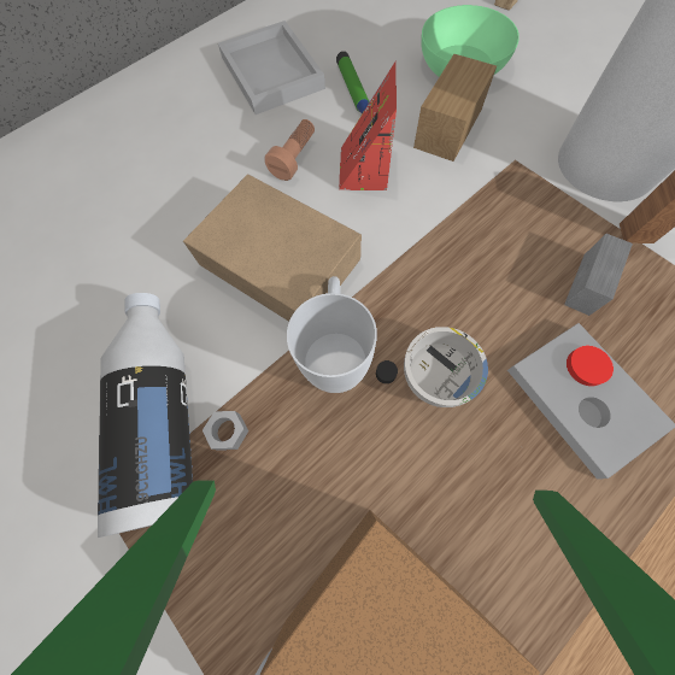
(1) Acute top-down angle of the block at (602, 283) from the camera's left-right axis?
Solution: 60°
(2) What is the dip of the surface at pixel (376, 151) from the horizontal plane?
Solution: 89°
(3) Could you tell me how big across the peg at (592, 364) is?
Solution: 4 cm
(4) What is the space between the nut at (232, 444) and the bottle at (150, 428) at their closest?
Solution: 1 cm
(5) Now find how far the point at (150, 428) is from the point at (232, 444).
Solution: 7 cm
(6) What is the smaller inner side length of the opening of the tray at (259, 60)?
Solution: 9 cm
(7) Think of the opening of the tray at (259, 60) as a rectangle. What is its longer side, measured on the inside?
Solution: 12 cm
